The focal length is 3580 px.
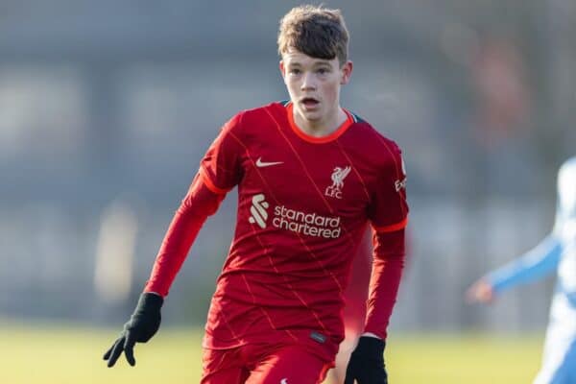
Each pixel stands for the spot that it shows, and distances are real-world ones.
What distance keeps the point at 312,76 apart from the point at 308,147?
0.45 meters

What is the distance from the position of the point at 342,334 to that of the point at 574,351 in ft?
15.2

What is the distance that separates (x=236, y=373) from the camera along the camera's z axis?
563 inches

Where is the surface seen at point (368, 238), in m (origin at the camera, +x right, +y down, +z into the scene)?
(0.54, 0.31, 24.09)

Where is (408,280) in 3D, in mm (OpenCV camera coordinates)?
(2482, 1829, 73750)

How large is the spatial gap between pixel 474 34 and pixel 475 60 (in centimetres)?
80

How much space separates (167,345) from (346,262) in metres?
32.7

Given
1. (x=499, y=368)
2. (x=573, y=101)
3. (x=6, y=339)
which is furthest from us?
(x=573, y=101)

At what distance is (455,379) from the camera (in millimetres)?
35937

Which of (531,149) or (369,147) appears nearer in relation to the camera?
(369,147)

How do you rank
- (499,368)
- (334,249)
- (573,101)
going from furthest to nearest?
(573,101) → (499,368) → (334,249)

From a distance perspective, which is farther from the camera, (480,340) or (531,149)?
(531,149)

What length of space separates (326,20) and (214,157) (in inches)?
31.1

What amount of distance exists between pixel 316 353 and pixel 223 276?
0.66 meters

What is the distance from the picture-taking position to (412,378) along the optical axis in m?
36.0

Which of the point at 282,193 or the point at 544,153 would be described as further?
the point at 544,153

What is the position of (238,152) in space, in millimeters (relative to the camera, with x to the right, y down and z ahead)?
(-201, -162, 14586)

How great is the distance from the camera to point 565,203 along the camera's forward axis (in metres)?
19.5

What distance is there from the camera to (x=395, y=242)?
48.9ft

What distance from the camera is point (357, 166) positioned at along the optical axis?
14422 mm

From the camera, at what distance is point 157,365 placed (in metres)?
39.7

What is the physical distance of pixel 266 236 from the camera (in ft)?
47.4

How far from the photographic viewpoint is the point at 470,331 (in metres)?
66.4
